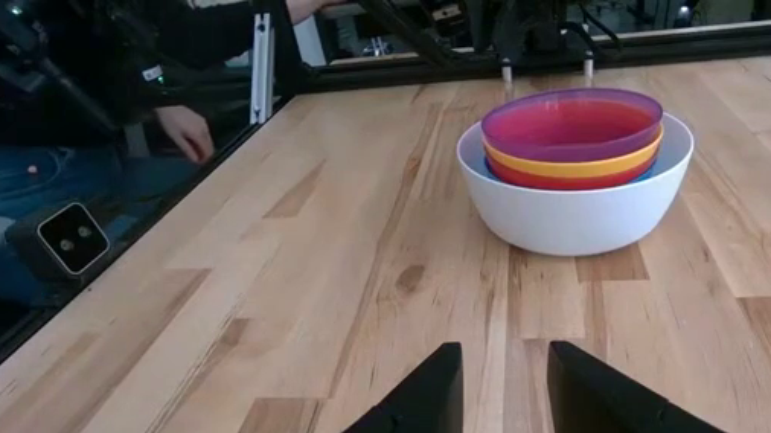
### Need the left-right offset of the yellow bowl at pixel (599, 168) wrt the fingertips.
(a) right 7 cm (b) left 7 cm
a

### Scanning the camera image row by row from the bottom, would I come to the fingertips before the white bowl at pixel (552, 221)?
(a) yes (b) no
a

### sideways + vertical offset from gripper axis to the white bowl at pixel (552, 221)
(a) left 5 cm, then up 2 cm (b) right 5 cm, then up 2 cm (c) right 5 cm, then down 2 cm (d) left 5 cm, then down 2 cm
c

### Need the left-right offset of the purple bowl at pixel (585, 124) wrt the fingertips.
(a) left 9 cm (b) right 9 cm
b

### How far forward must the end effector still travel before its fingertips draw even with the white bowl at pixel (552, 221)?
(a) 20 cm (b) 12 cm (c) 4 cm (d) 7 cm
a

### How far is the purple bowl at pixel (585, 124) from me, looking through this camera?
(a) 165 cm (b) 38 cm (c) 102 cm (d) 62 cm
b

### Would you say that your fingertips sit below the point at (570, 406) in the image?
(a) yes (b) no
b

